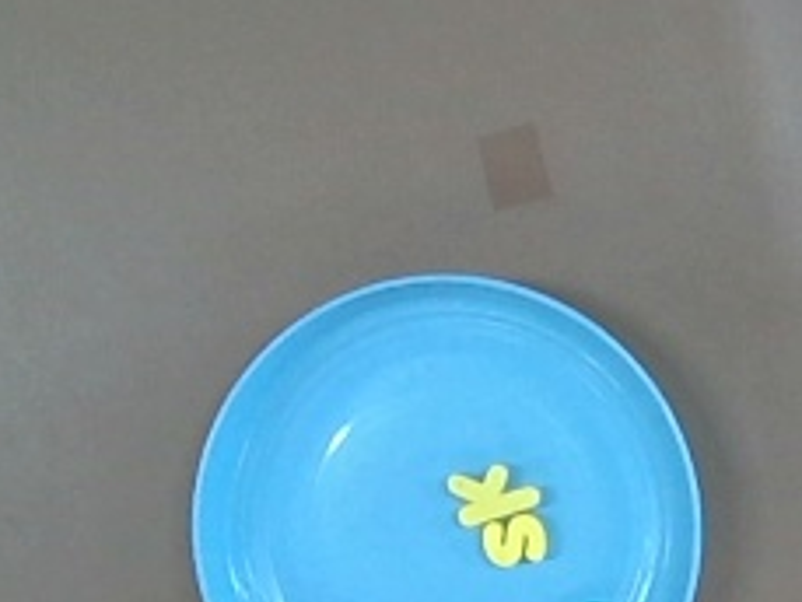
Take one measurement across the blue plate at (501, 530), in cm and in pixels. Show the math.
Actual size ≈ 19.8 cm
Opposite edges: (194, 530), (702, 530)
Size in the image = 702 - 194 = 508 px
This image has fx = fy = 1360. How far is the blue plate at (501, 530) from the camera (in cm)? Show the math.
Distance from the camera = focal length * actual size / size in the image = 1360 * 19.8 / 508 = 53.0 cm
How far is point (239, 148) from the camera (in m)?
0.546
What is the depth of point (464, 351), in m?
0.537
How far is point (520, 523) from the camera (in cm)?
53.6
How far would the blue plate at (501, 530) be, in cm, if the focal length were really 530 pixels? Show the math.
Distance from the camera = focal length * actual size / size in the image = 530 * 19.8 / 508 = 20.7 cm
